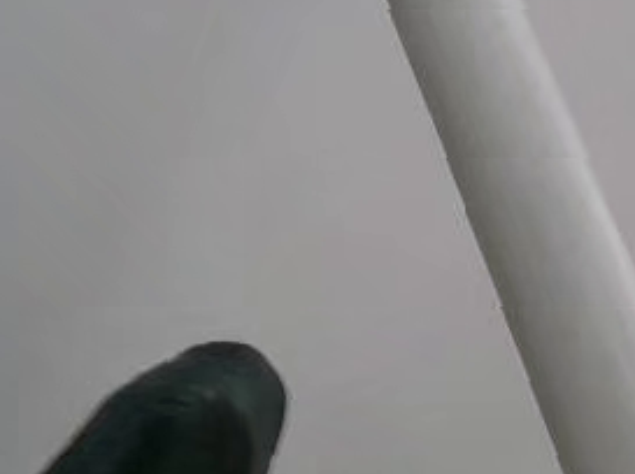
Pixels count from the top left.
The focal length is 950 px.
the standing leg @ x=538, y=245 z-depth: 10.2 cm.
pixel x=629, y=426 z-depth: 9.5 cm.
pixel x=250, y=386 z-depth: 9.1 cm.
